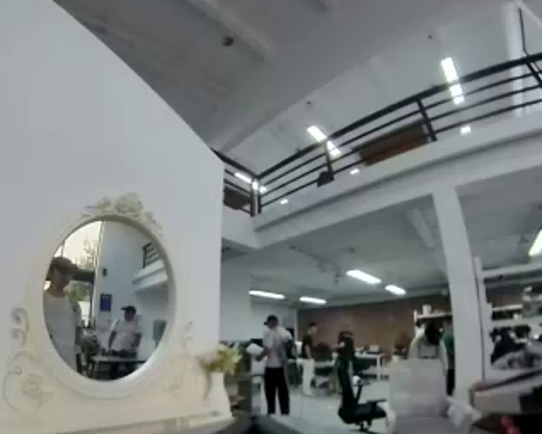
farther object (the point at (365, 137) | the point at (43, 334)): the point at (365, 137)
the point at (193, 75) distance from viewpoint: 4.2 metres
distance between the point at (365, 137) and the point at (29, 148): 3.4 metres
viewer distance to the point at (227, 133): 4.6 metres
